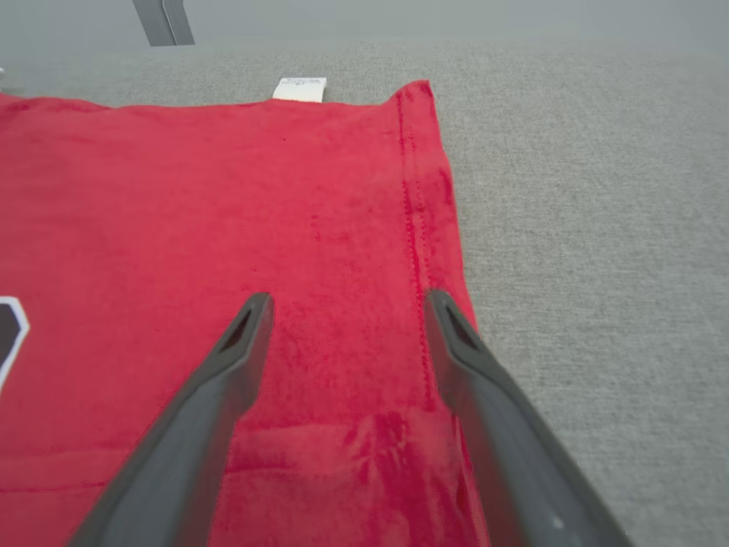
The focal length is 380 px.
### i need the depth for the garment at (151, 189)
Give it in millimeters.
152 mm.

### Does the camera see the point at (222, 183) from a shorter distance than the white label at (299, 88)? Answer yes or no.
Yes.

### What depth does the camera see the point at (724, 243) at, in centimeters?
15.3 cm.

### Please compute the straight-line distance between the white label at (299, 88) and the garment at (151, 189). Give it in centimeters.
9.9 cm.

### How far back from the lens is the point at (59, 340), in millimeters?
111 mm.

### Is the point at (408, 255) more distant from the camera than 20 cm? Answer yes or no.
No.

